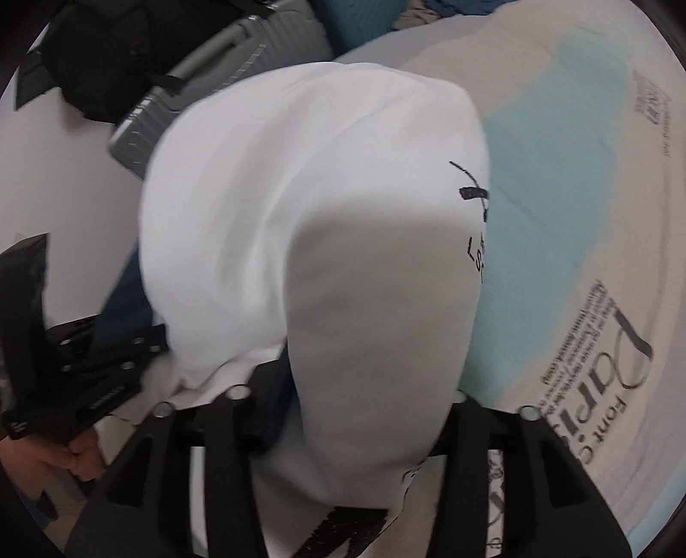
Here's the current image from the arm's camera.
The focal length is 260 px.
the spot at pixel x=295, y=401 vs the spot at pixel x=563, y=322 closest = The spot at pixel x=295, y=401.
camera depth of the pale sheet near x=557, y=215 = 15.7 cm.
the spot at pixel x=509, y=246 depth (from camera) = 16.2 cm.
the spot at pixel x=353, y=364 range from camera = 7.8 cm.
the spot at pixel x=442, y=106 depth (from camera) = 9.2 cm.
